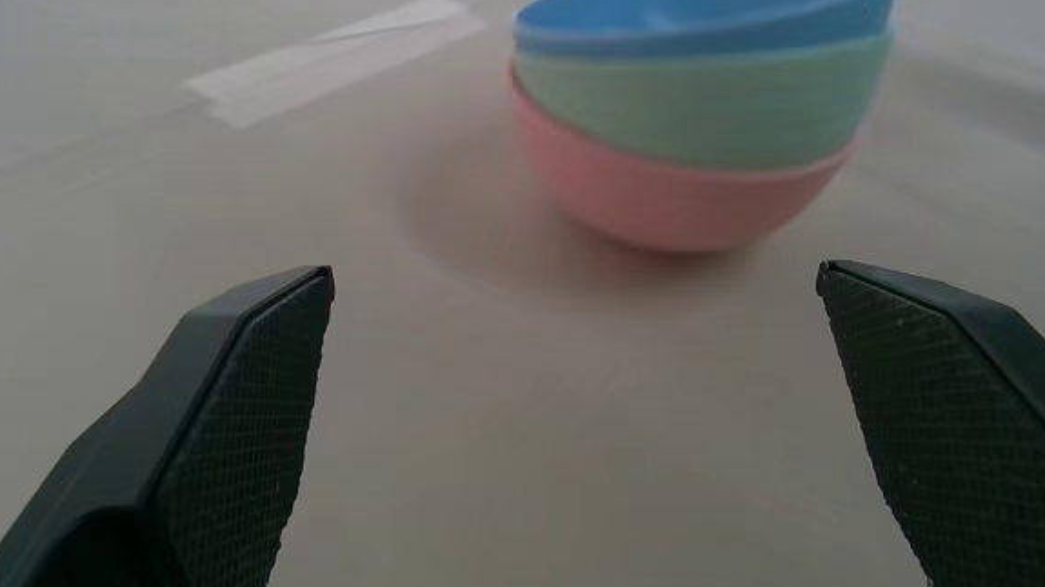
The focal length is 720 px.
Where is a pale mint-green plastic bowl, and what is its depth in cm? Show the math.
Position in the image: (769, 111)
Endpoints: (554, 115), (871, 99)
Span in pixels = sqrt((871 - 554)^2 + (115 - 99)^2) = 317 px
Physical span ≈ 10.4 cm
Distance = focal length * physical span / span in pixels = 720 * 10.4 / 317 = 23.6 cm
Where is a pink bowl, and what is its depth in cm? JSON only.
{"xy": [582, 166], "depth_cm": 24.7}
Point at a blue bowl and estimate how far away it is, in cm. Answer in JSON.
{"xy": [842, 11], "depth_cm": 21.2}
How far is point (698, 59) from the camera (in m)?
0.210
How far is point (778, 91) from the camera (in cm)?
21.4
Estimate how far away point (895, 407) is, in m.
0.084
